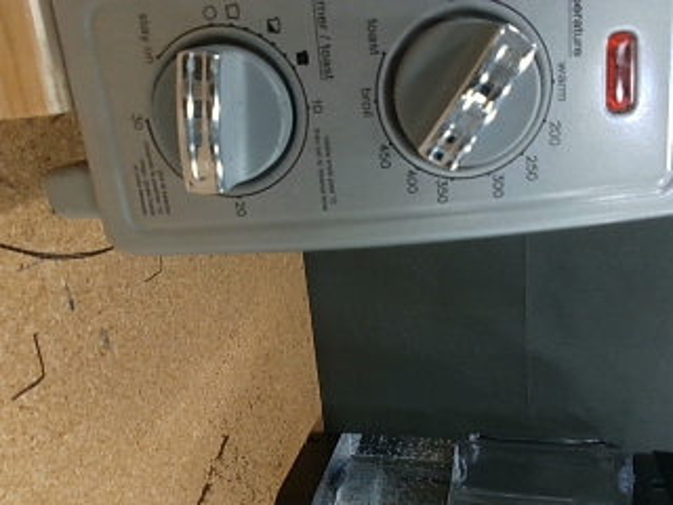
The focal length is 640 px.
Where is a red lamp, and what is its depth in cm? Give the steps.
Pixel: (623, 74)
Edge pixels: (621, 32), (621, 112)
Span in the image = 112 − 32 = 80 px
Physical span ≈ 1.9 cm
Distance from the camera = focal length × physical span / span in the image = 640 × 1.9 / 80 = 15.2 cm
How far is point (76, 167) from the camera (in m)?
0.200
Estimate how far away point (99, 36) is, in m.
0.167
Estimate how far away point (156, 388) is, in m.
0.343
